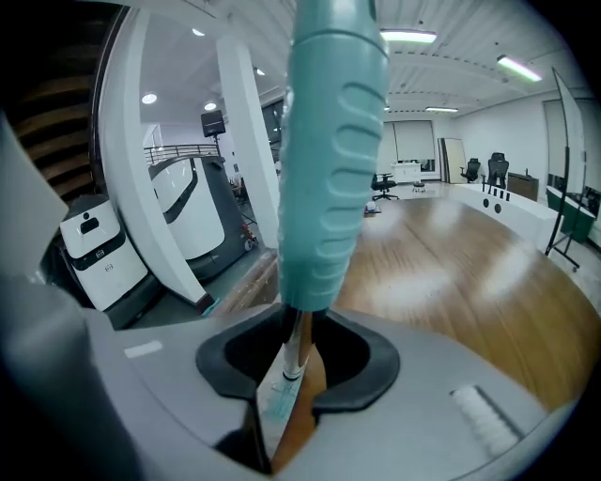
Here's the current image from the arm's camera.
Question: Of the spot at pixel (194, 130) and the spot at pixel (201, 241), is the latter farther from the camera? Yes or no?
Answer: No

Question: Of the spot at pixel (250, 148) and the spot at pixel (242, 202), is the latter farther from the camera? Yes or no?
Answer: Yes

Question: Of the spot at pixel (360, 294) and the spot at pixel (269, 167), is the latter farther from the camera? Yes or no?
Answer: Yes

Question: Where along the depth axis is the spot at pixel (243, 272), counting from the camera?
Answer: It's roughly 1131 millimetres from the lens.

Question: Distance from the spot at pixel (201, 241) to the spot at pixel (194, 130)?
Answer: About 7371 millimetres, straight-line.

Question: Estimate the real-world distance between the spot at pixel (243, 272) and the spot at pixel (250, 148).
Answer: Best guess: 1048 millimetres.

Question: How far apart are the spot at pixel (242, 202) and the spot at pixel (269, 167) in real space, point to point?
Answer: Close to 4369 millimetres.

